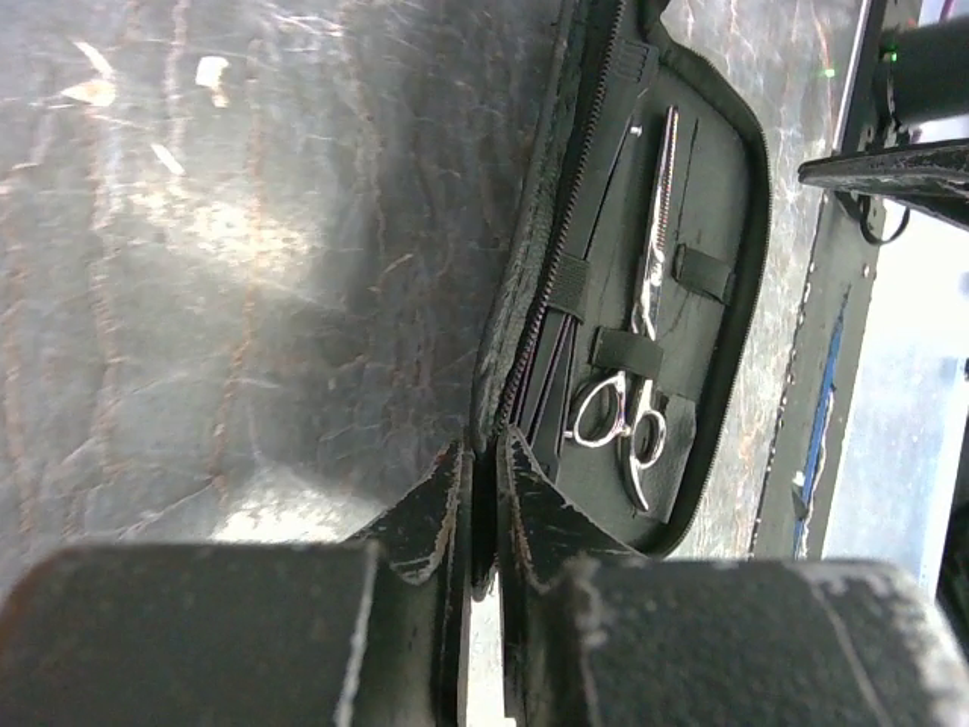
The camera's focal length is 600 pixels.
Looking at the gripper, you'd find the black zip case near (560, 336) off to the right in this shot.
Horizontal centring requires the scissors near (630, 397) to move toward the left.
